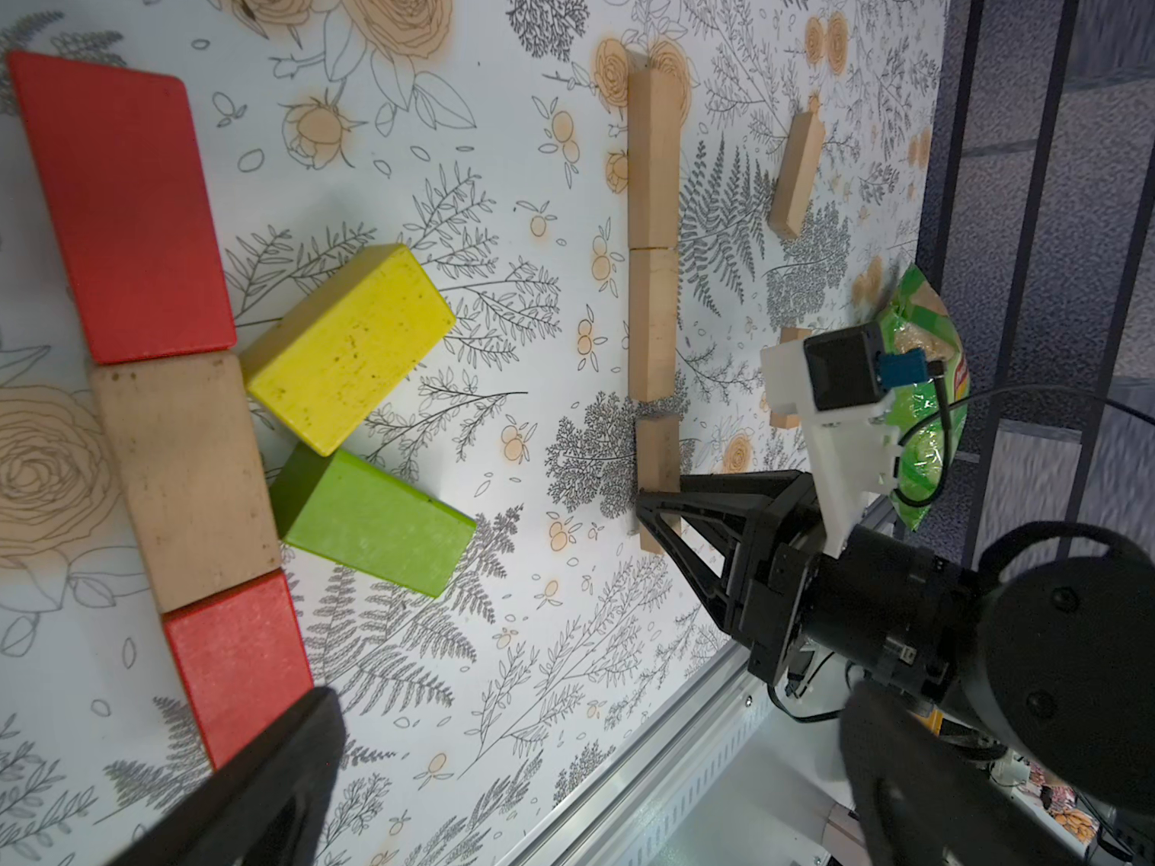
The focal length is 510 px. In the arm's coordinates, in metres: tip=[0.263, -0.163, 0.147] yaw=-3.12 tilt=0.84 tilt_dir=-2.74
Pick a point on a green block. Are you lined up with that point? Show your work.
Green block: at (350, 513)
Spot straight below the gripper: (360, 546)
Error right in the image ≈ -0.003 m
Error up in the image ≈ 0.011 m
Image right, in the arm's axes = (cos(yaw), sin(yaw)) = (cos(-3.12), sin(-3.12)) = (-1.000, -0.022)
Image up, in the arm's axes = (-sin(yaw), cos(yaw)) = (0.022, -1.000)
Move = error right × image right + error up × image up = -0.003 × (-1.000, -0.022) + 0.011 × (0.022, -1.000) = (0.003, -0.011) m
Target = tip + move = (0.263, -0.163) + (0.003, -0.011) = (0.266, -0.174) m
Distance to move = √(0.003² + (-0.011)²) = 0.011 m
Lined up (within 0.02 m)? 0.011 < 0.02, so yes
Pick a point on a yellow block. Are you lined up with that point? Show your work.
Yellow block: at (330, 361)
Spot straight below the gripper: (360, 546)
Error right in the image ≈ -0.006 m
Error up in the image ≈ 0.055 m
Image right, in the arm's axes = (cos(yaw), sin(yaw)) = (cos(-3.12), sin(-3.12)) = (-1.000, -0.022)
Image up, in the arm's axes = (-sin(yaw), cos(yaw)) = (0.022, -1.000)
Move = error right × image right + error up × image up = -0.006 × (-1.000, -0.022) + 0.055 × (0.022, -1.000) = (0.007, -0.055) m
Target = tip + move = (0.263, -0.163) + (0.007, -0.055) = (0.270, -0.218) m
Distance to move = √(0.007² + (-0.055)²) = 0.055 m
Lined up (within 0.02 m)? 0.055 ≥ 0.02, so no
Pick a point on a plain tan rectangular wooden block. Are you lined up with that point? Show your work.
Plain tan rectangular wooden block: at (173, 403)
Spot straight below the gripper: (360, 546)
Error right in the image ≈ -0.042 m
Error up in the image ≈ 0.048 m
Image right, in the arm's axes = (cos(yaw), sin(yaw)) = (cos(-3.12), sin(-3.12)) = (-1.000, -0.022)
Image up, in the arm's axes = (-sin(yaw), cos(yaw)) = (0.022, -1.000)
Move = error right × image right + error up × image up = -0.042 × (-1.000, -0.022) + 0.048 × (0.022, -1.000) = (0.043, -0.047) m
Target = tip + move = (0.263, -0.163) + (0.043, -0.047) = (0.306, -0.210) m
Distance to move = √(0.043² + (-0.047)²) = 0.064 m
Lined up (within 0.02 m)? 0.064 ≥ 0.02, so no
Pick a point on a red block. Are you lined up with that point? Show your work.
Red block: at (112, 132)
Spot straight below the gripper: (360, 546)
Error right in the image ≈ -0.046 m
Error up in the image ≈ 0.104 m
Image right, in the arm's axes = (cos(yaw), sin(yaw)) = (cos(-3.12), sin(-3.12)) = (-1.000, -0.022)
Image up, in the arm's axes = (-sin(yaw), cos(yaw)) = (0.022, -1.000)
Move = error right × image right + error up × image up = -0.046 × (-1.000, -0.022) + 0.104 × (0.022, -1.000) = (0.048, -0.103) m
Target = tip + move = (0.263, -0.163) + (0.048, -0.103) = (0.311, -0.266) m
Distance to move = √(0.048² + (-0.103)²) = 0.114 m
Lined up (within 0.02 m)? 0.114 ≥ 0.02, so no
